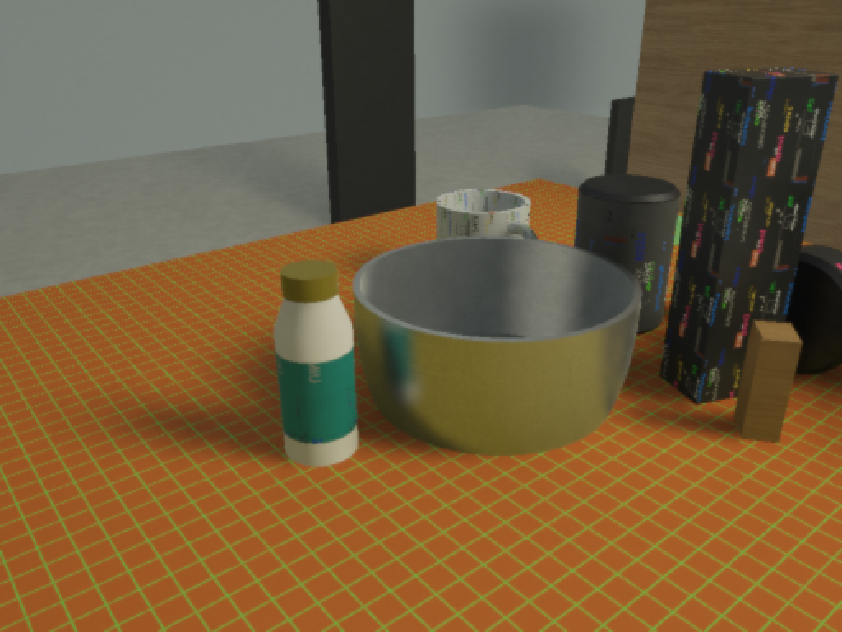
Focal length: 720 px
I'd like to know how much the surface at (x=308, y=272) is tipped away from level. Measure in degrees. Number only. 2
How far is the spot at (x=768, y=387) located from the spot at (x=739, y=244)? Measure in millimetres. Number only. 84
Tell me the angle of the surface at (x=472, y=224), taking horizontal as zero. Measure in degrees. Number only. 89
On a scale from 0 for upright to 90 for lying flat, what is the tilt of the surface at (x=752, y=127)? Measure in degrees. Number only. 1
